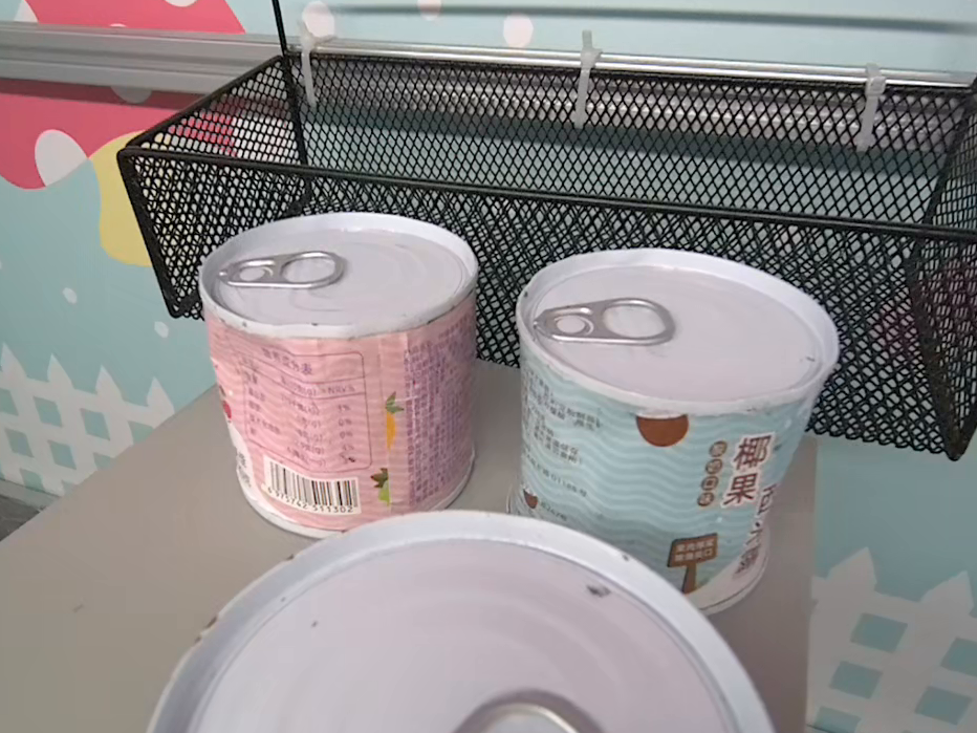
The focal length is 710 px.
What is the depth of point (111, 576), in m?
0.188
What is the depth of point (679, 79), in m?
0.355
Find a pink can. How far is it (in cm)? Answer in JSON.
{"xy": [335, 298], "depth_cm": 18.3}
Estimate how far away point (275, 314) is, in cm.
17.6
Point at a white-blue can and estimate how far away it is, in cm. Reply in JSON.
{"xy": [678, 354], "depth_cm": 16.1}
